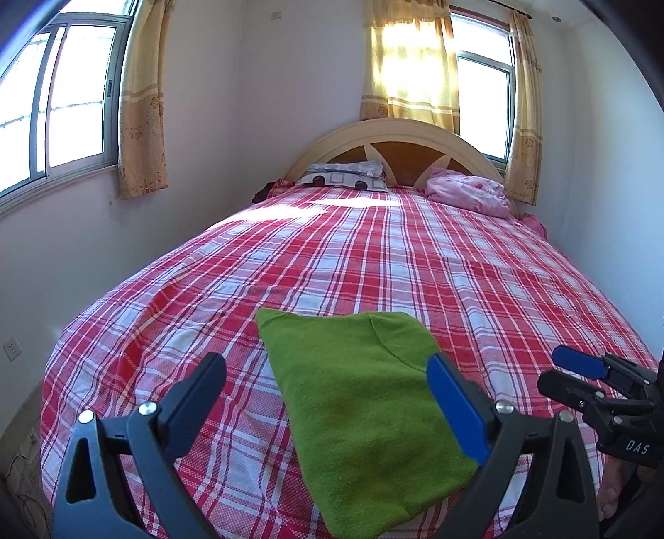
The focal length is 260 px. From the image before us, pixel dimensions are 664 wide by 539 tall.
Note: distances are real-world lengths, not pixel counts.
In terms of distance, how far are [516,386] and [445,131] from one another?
1819 millimetres

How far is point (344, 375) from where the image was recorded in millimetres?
246

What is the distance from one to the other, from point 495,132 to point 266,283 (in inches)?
85.13

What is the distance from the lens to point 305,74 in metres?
1.496

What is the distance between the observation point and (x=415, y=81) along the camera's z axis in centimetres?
133.7

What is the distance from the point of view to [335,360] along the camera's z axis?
26.9 cm

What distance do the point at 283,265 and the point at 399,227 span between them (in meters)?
0.482

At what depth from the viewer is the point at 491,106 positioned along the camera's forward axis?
1331mm

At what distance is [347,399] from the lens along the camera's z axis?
222 mm

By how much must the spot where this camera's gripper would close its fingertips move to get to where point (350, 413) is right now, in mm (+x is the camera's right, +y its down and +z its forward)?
(25, 84, 79)

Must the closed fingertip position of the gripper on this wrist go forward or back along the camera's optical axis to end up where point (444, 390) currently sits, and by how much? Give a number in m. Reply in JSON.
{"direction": "back", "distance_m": 0.042}

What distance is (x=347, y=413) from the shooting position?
0.685 feet

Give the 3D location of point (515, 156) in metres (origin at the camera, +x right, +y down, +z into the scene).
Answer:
(1.454, -0.965, 1.335)

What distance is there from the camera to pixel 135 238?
1.110 m

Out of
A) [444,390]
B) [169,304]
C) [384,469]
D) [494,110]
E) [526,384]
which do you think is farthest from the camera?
[494,110]

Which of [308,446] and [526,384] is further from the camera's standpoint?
[526,384]

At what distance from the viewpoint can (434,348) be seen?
0.283 meters

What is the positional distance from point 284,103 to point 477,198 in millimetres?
1600

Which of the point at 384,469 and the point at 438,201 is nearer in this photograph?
the point at 384,469

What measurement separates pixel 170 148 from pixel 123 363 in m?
1.465

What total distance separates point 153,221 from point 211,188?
0.586 meters

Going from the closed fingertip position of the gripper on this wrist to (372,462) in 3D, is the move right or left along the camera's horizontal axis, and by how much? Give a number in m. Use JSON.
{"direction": "right", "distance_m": 0.040}

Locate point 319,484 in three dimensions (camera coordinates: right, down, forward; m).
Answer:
(-0.003, 0.157, 0.153)

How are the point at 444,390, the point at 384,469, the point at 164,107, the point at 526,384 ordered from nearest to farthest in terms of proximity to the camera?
the point at 444,390 → the point at 384,469 → the point at 526,384 → the point at 164,107

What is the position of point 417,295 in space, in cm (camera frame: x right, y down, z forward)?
(18.5, 2.4, 47.7)

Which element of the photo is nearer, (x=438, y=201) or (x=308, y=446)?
(x=308, y=446)

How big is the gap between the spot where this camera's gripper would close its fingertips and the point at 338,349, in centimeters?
16.9
